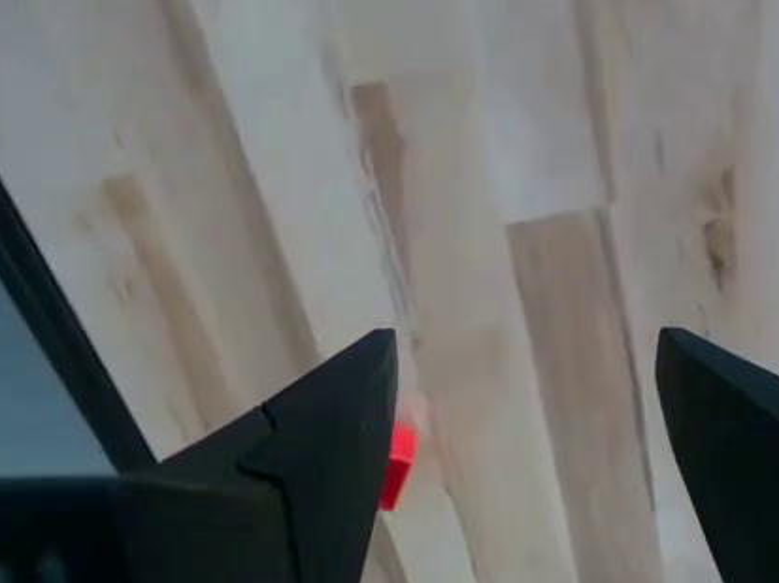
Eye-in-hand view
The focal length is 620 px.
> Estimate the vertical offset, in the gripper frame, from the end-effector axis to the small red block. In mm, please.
Down by 117 millimeters.
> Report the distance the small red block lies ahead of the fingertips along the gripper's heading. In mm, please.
129 millimeters.
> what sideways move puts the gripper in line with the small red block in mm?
Left by 41 millimeters.
